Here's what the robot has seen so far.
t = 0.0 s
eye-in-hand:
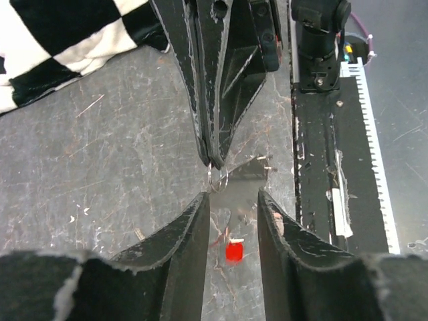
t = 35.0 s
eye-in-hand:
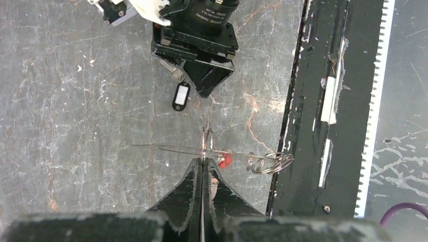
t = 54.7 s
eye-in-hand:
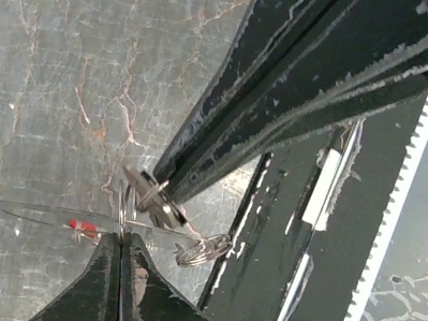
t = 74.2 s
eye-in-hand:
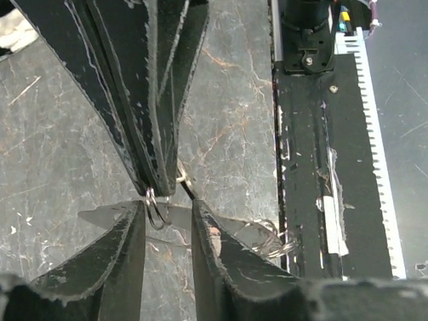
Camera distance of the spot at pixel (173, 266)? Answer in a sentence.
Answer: The camera is 44.2 centimeters from the spot at pixel (173, 266).
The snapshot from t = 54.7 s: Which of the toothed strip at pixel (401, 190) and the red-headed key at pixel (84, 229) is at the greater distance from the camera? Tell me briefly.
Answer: The toothed strip, I'd say.
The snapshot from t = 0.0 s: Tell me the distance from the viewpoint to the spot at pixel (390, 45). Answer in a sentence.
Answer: The depth is 52.3 centimeters.
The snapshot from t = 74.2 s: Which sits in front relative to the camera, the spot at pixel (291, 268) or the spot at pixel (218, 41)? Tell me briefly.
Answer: The spot at pixel (291, 268), I think.
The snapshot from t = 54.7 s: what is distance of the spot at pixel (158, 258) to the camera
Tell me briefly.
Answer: 38.1 centimeters.
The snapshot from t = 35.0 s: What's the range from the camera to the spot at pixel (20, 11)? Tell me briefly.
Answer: 48.3 centimeters from the camera.
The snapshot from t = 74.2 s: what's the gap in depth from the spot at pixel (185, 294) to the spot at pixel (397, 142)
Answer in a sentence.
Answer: It's 6.7 centimeters deeper.
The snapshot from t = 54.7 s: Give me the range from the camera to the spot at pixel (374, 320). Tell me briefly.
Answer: Maybe 41.7 centimeters.
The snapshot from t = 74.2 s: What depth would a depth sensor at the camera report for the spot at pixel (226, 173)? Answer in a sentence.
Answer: The depth is 48.9 centimeters.
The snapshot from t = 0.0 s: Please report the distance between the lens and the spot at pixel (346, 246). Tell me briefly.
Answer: 37.6 centimeters or so.
